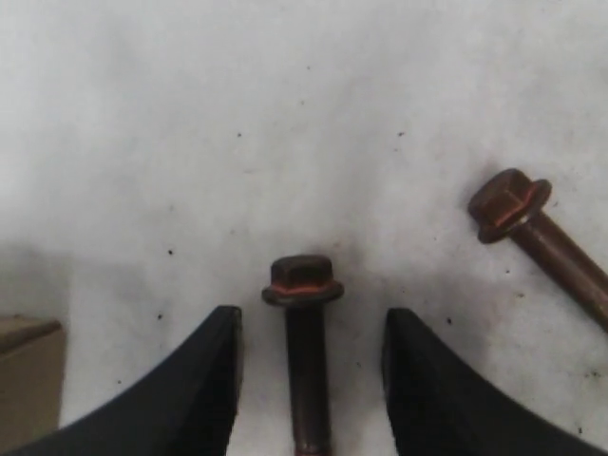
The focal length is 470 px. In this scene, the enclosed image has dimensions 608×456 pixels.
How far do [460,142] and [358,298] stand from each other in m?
0.049

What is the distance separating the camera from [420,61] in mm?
123

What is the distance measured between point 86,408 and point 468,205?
0.380ft

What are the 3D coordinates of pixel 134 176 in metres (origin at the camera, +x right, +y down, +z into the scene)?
(-0.047, -0.009, 0.130)

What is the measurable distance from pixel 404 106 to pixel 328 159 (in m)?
0.024

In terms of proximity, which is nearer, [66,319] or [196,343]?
[196,343]

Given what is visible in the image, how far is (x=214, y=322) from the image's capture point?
103 millimetres

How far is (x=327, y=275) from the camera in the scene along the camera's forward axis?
11.4cm

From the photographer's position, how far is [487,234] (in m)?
0.111

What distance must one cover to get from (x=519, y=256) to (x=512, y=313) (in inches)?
0.57

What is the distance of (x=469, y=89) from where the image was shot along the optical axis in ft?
0.399

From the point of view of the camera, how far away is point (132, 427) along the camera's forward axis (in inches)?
2.59

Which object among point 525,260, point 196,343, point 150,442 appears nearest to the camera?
point 150,442

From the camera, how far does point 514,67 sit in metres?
0.121

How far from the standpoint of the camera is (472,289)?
12.1 cm

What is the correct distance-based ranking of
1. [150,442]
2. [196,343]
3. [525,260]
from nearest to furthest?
[150,442] < [196,343] < [525,260]

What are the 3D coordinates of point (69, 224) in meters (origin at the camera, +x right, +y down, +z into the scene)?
(-0.065, 0.005, 0.131)

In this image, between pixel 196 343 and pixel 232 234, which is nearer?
pixel 196 343

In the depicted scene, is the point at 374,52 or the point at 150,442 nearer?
the point at 150,442

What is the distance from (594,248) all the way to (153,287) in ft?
0.378

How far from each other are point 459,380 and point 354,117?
0.070 meters

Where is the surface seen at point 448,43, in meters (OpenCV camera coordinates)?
(0.037, -0.043, 0.122)

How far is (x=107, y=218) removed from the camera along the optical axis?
0.428 ft
